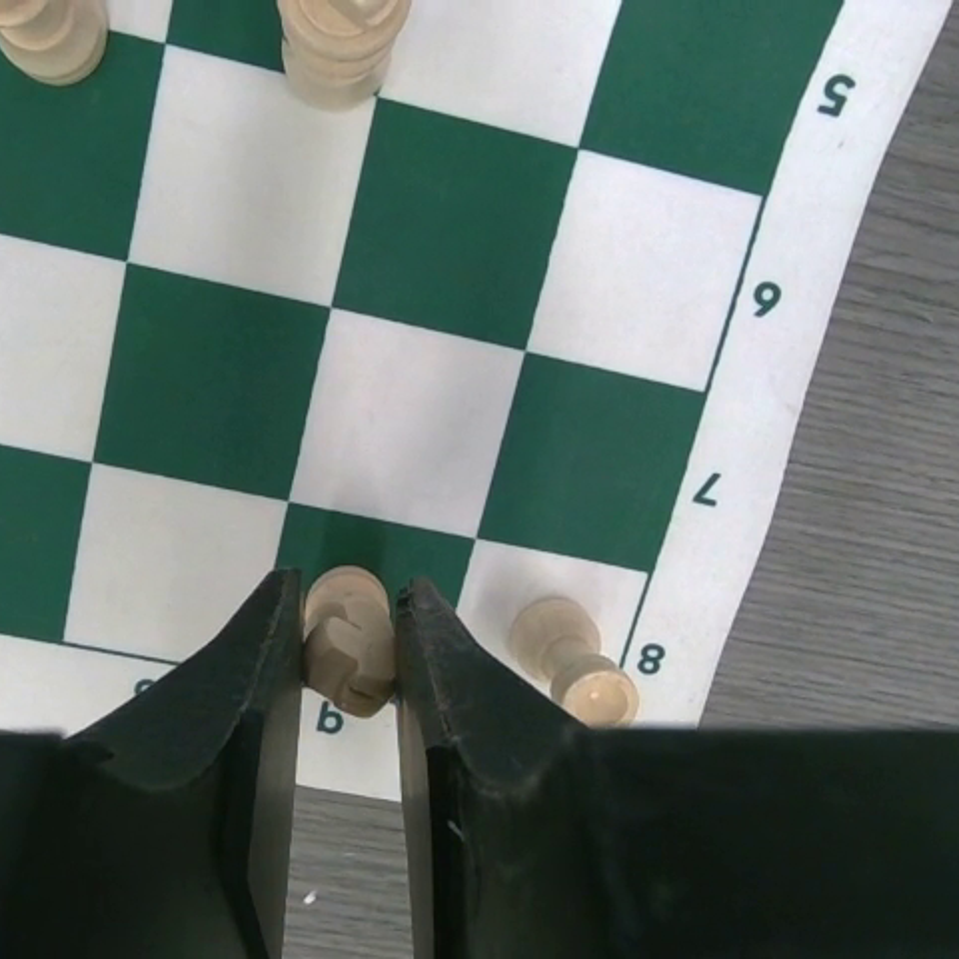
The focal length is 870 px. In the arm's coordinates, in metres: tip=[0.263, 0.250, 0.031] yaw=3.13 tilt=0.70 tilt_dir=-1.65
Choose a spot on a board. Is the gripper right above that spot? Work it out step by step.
Board: at (186, 378)
Where the gripper would land: (345, 594)
Gap right in the image ≈ -0.028 m
Gap up in the image ≈ 0.037 m
Image right, in the arm's axes = (cos(yaw), sin(yaw)) = (cos(3.13), sin(3.13)) = (-1.000, 0.012)
Image up, in the arm's axes = (-sin(yaw), cos(yaw)) = (-0.012, -1.000)
Move = gap right × image right + gap up × image up = -0.028 × (-1.000, 0.012) + 0.037 × (-0.012, -1.000) = (0.028, -0.037) m
Target = tip + move = (0.263, 0.250) + (0.028, -0.037) = (0.291, 0.213) m
Distance to move = √(0.028² + (-0.037)²) = 0.046 m
Lined up (within 0.02 m)? 0.046 ≥ 0.02, so no
